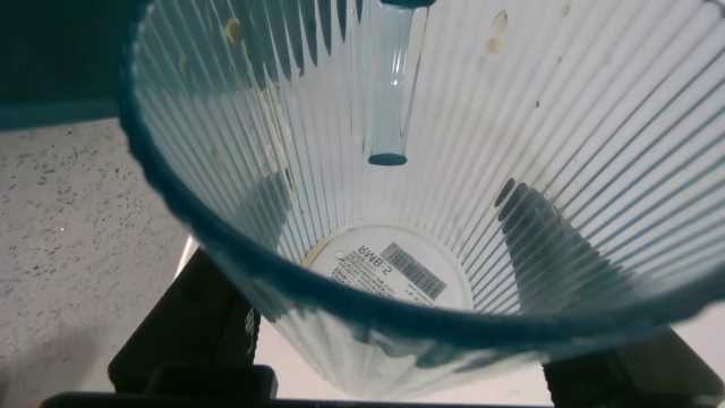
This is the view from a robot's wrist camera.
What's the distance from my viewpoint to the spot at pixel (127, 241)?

About 0.263 m.

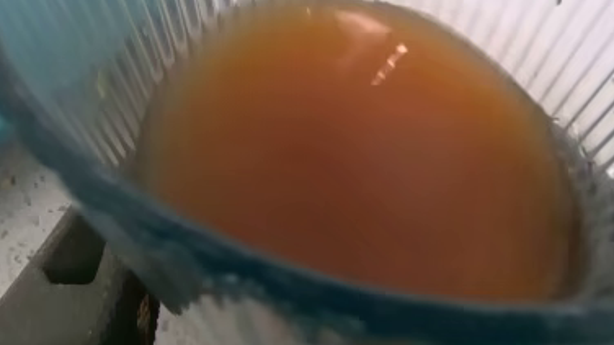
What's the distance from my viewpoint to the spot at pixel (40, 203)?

About 0.211 m.

